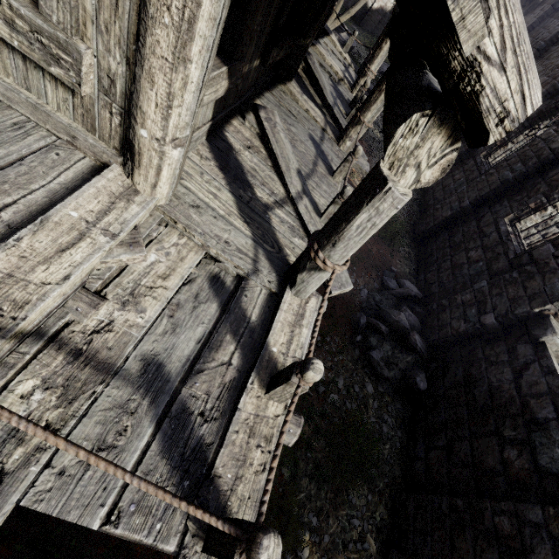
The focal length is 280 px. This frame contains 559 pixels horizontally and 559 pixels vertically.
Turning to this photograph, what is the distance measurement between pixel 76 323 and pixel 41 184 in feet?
4.02

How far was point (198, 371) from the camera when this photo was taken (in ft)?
8.31

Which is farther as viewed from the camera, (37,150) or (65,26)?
(37,150)

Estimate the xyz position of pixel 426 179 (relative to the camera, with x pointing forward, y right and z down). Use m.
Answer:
(2.28, 1.20, -0.82)

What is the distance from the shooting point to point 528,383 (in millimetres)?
5219

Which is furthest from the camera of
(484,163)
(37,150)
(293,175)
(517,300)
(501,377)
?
(484,163)

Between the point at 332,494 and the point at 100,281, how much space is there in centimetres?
516

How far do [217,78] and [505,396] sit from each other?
7097 mm

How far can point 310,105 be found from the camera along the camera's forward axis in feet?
20.6

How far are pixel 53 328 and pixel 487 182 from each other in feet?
40.1

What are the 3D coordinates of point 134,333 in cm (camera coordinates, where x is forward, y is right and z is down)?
(243, -126, 47)

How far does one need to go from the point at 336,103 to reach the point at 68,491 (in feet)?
28.4

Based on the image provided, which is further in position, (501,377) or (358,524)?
(501,377)

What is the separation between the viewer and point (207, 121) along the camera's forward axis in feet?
12.0

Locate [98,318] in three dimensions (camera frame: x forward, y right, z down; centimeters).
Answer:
(233, -151, 32)

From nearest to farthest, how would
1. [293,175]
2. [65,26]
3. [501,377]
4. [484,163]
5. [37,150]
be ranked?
[65,26] → [37,150] → [293,175] → [501,377] → [484,163]

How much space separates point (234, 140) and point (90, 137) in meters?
2.13

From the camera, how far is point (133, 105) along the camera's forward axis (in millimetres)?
2182

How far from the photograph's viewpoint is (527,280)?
245 inches

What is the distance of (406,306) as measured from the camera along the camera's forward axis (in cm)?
834

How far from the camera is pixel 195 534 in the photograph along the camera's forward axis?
77.2 inches

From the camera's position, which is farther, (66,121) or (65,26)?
(66,121)

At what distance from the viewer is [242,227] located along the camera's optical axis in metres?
3.56
